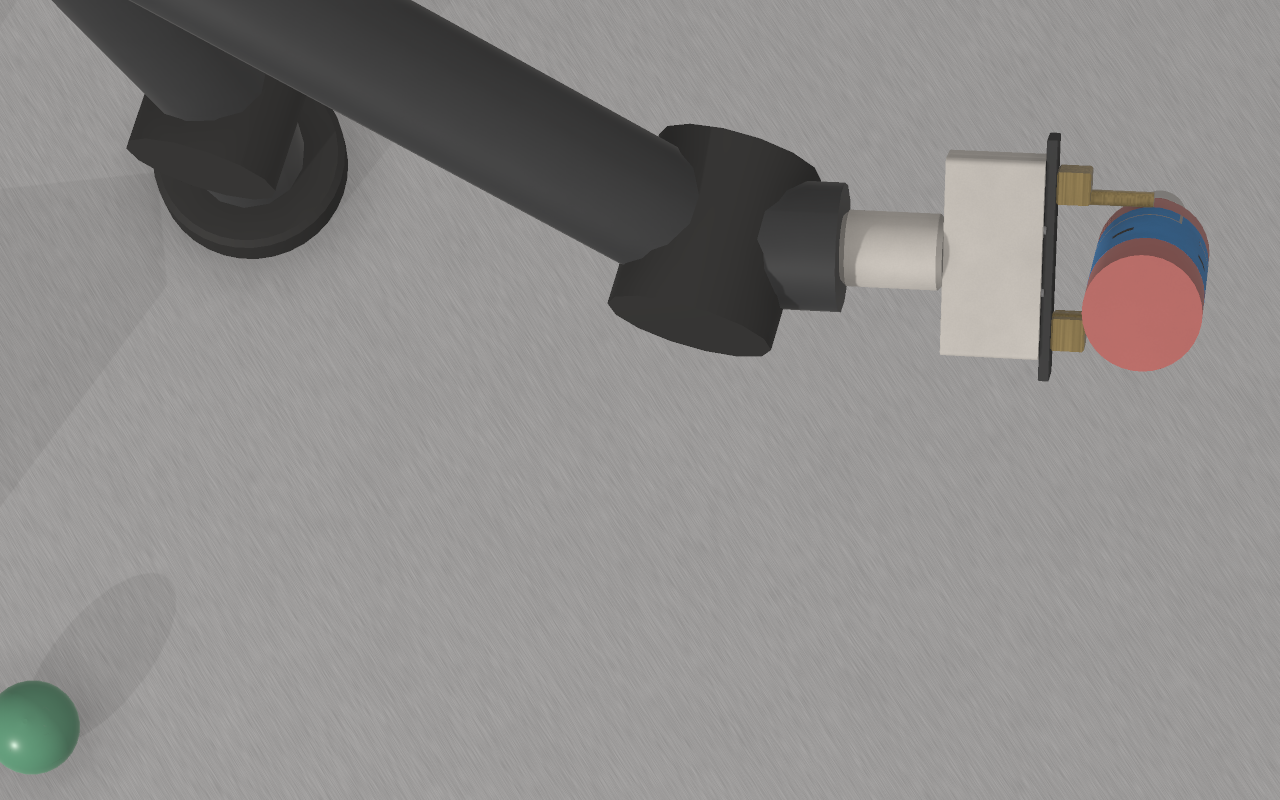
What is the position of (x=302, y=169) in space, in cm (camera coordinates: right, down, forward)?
(-21.1, -14.4, 223.4)

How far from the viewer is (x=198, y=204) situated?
222.9cm

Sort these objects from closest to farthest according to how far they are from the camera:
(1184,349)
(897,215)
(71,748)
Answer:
(1184,349), (897,215), (71,748)

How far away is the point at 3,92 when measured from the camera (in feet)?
7.481

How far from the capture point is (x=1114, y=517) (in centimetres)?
222.5

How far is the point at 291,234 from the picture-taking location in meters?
2.228

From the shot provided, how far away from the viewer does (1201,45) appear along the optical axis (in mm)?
2292

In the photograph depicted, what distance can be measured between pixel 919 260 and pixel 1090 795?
44.4 centimetres

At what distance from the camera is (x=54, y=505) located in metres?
2.223

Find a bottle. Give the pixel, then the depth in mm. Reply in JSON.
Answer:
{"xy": [1147, 285], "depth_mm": 1787}

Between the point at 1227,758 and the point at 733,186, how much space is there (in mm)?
541

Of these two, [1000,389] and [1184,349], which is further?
[1000,389]

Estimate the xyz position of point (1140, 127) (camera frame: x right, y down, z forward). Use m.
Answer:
(0.319, -0.174, 2.280)

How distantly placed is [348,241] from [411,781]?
1.129 ft

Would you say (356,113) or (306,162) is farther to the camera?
(306,162)

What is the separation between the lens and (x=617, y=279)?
192.5 centimetres

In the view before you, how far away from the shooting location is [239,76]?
6.699ft

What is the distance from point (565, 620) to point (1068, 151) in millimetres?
439
